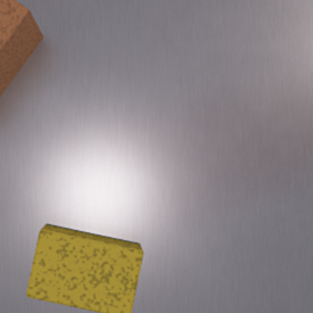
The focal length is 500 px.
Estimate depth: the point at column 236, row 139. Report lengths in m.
0.477 m
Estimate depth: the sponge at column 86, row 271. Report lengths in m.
0.426 m
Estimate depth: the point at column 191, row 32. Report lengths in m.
0.473 m
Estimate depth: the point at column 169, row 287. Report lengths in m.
0.471 m
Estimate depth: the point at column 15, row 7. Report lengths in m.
0.369 m
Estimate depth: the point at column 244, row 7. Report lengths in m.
0.478 m
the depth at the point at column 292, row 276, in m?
0.482 m
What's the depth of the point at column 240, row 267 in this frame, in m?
0.478 m
